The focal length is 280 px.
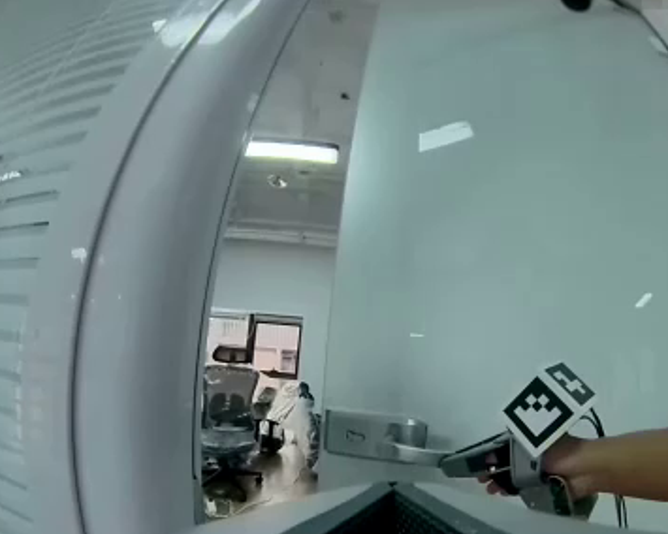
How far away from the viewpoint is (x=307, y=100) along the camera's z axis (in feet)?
8.345

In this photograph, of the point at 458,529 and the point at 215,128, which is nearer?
the point at 458,529

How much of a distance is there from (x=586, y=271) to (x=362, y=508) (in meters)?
0.583

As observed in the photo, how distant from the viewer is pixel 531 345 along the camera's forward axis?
0.440 m

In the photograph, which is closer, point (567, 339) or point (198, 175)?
point (198, 175)

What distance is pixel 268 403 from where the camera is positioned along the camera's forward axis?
2.854 m

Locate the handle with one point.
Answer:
[394,448]

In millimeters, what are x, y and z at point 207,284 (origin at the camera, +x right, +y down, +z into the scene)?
(-67, 7, 150)

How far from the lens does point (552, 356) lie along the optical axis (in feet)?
1.337

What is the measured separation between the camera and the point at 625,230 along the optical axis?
388mm

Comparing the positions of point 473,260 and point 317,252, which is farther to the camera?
point 317,252

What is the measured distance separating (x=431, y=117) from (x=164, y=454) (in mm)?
932

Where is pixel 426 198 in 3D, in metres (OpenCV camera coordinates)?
(0.228, -0.182, 0.715)

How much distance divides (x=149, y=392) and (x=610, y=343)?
2.007 feet

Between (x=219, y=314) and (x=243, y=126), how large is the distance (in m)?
3.805

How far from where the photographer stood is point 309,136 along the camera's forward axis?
9.536ft

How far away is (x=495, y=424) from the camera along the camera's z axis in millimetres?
424

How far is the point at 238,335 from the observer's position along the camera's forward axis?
138.61 inches
